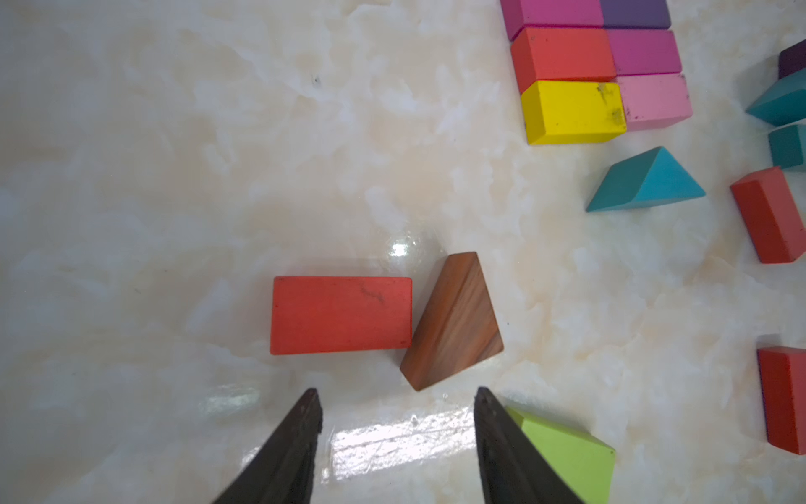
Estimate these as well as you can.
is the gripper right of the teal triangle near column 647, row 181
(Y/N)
N

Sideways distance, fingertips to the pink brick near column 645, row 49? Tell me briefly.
Something like 6.2 in to the right.

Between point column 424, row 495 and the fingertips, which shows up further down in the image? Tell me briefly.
In the image, point column 424, row 495 appears further down.

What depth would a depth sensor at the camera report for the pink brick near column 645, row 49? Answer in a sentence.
It's 7.1 in away.

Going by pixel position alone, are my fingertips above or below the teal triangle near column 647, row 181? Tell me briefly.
In the image, the fingertips are below the teal triangle near column 647, row 181.

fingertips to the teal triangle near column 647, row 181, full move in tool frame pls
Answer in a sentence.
The TCP reaches the teal triangle near column 647, row 181 after a tool-frame translation of 5.2 in to the right, 1.9 in up and 3.4 in forward.

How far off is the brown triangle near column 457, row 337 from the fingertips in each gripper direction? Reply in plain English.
1.0 in to the right, 0.1 in up and 1.1 in forward from the fingertips.

